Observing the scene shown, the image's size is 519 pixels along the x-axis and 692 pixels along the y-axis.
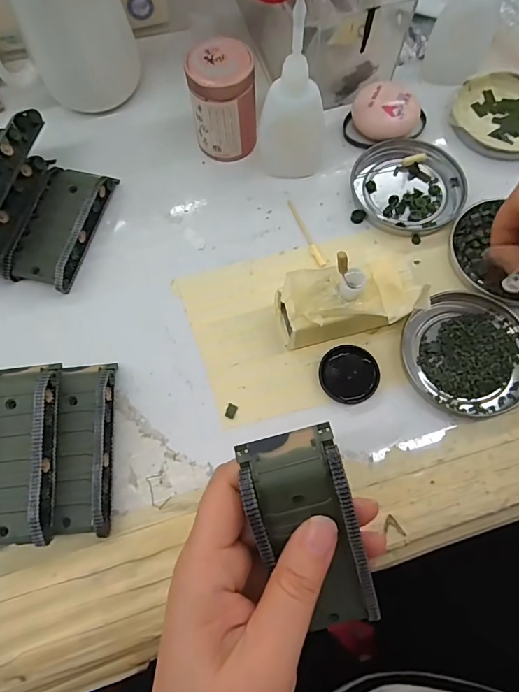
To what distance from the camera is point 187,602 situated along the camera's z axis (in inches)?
6.83

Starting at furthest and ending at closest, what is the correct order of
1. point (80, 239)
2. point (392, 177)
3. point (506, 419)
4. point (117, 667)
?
1. point (392, 177)
2. point (80, 239)
3. point (506, 419)
4. point (117, 667)

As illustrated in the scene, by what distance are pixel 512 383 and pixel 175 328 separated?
21.2 cm

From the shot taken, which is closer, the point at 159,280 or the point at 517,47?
the point at 159,280

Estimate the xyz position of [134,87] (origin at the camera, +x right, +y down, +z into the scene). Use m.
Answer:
(-0.100, -0.208, 0.351)

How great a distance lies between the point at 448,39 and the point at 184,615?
410mm

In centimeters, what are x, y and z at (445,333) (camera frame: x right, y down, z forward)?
(11.8, -0.8, 27.7)

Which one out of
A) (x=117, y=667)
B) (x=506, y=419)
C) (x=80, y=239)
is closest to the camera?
(x=117, y=667)

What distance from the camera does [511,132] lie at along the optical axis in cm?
33.6

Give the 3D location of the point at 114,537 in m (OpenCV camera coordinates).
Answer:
(-0.079, 0.105, 0.238)

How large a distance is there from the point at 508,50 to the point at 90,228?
366 mm

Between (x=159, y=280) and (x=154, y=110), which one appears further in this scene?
(x=154, y=110)

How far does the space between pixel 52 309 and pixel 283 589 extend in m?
0.226

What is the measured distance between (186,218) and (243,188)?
1.88 inches

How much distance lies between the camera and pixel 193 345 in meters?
0.279

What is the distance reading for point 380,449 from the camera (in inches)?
10.01

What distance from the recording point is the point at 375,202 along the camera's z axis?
0.314 m

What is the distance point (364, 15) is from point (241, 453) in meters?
0.293

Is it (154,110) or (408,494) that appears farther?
(154,110)

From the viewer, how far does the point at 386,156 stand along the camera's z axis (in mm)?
332

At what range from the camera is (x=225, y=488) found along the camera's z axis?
18.9cm

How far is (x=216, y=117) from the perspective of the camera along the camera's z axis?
0.972ft

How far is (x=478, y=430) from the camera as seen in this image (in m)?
0.258
